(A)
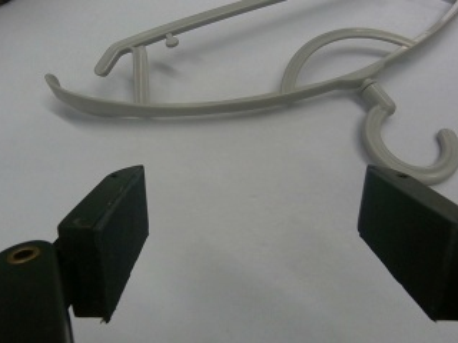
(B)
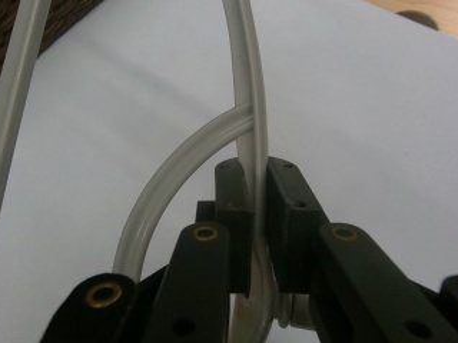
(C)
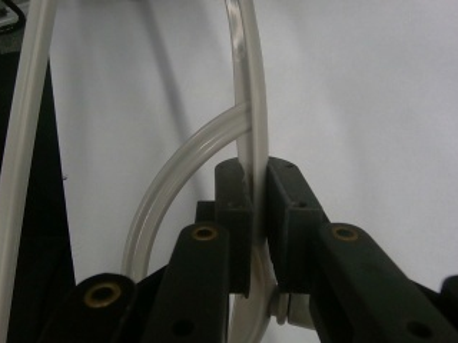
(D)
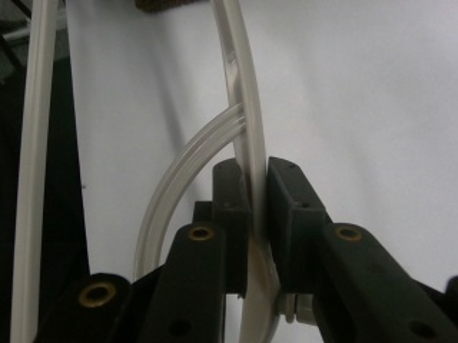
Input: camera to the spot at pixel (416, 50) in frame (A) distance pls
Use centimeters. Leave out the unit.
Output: 25.6
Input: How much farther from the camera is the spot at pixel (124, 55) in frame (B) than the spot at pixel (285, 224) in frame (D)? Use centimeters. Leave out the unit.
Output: 22.7
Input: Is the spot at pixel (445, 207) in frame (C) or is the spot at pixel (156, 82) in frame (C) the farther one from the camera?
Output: spot at pixel (156, 82) in frame (C)
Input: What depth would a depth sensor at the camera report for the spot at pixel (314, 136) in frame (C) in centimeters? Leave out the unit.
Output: 21.1
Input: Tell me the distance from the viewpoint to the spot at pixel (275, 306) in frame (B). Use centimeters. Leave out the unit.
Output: 8.9
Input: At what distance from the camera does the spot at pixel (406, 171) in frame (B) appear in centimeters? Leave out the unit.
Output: 23.7
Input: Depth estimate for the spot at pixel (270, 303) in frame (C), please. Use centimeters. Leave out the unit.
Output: 8.5
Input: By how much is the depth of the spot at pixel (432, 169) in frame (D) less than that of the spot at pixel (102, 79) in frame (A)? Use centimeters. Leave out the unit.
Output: 4.0
